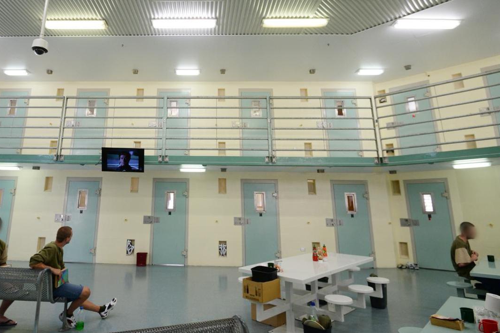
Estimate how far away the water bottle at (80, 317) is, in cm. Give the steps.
Edge pixels: (82, 306), (79, 330)
True size ≈ 30.2 cm
Size in pixels = √((82 − 79)² + (330 − 306)²) = 24 px
Focal length ≈ 250 px
Distance = focal length × true size / size in pixels = 250 × 30.2 / 24 = 314.6 cm
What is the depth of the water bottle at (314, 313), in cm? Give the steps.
Edge pixels: (312, 300), (315, 322)
True size ≈ 25.7 cm
Size in pixels = √((315 − 312)² + (322 − 300)²) = 22 px
Distance = focal length × true size / size in pixels = 250 × 25.7 / 22 = 292.0 cm
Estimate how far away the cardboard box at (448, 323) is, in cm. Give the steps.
Edge pixels: (429, 318), (464, 325)
True size ≈ 26.7 cm
Size in pixels = √((464 − 429)² + (325 − 318)²) = 36 px
Distance = focal length × true size / size in pixels = 250 × 26.7 / 36 = 185.4 cm
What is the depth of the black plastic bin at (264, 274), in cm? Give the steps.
Edge pixels: (250, 276), (278, 276)
True size ≈ 32.8 cm
Size in pixels = 278 − 250 = 28 px
Distance = focal length × true size / size in pixels = 250 × 32.8 / 28 = 292.9 cm
